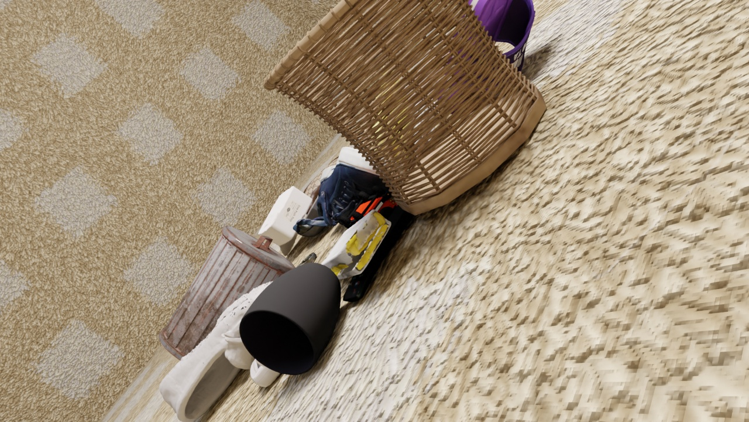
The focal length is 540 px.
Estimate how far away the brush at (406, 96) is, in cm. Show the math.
Edge pixels: (406, 39), (406, 152)
Real span across the view ≈ 19.9 cm
Span in pixels = 152 - 39 = 113 px
Distance from the camera = focal length * real span / span in pixels = 540 * 19.9 / 113 = 95.1 cm
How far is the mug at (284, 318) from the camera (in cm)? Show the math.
Edge pixels: (328, 267), (262, 365)
Real span across the view ≈ 12.3 cm
Span in pixels = sqrt((328 - 262)^2 + (365 - 267)^2) = 118 px
Distance from the camera = focal length * real span / span in pixels = 540 * 12.3 / 118 = 56.3 cm
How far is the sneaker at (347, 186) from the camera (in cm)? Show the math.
Edge pixels: (293, 228), (391, 195)
Real span across the view ≈ 15.9 cm
Span in pixels = sqrt((391 - 293)^2 + (228 - 195)^2) = 103 px
Distance from the camera = focal length * real span / span in pixels = 540 * 15.9 / 103 = 83.4 cm
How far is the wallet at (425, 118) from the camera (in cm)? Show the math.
Edge pixels: (434, 102), (422, 154)
Real span across the view ≈ 8.2 cm
Span in pixels = sqrt((434 - 422)^2 + (154 - 102)^2) = 53 px
Distance from the camera = focal length * real span / span in pixels = 540 * 8.2 / 53 = 83.5 cm
